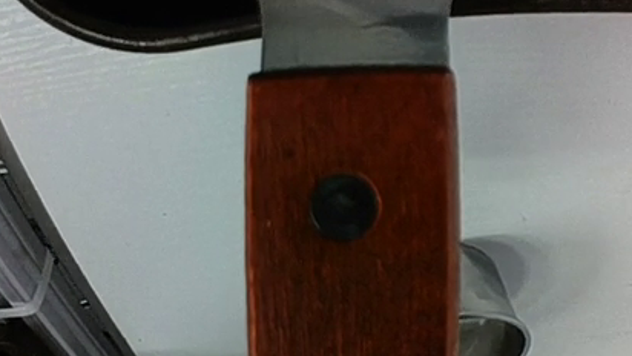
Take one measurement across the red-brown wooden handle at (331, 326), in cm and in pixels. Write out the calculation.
Real size ≈ 2.3 cm
Edges: (249, 326), (456, 326)
Size in pixels = 456 − 249 = 207 px
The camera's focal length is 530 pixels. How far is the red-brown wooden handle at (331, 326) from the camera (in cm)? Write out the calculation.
Depth = focal length × real size / size in pixels = 530 × 2.3 / 207 = 5.9 cm
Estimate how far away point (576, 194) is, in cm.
18.9
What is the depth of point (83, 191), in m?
0.16
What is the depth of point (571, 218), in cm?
20.0
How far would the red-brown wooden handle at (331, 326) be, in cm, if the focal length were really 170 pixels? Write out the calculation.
Depth = focal length × real size / size in pixels = 170 × 2.3 / 207 = 1.9 cm
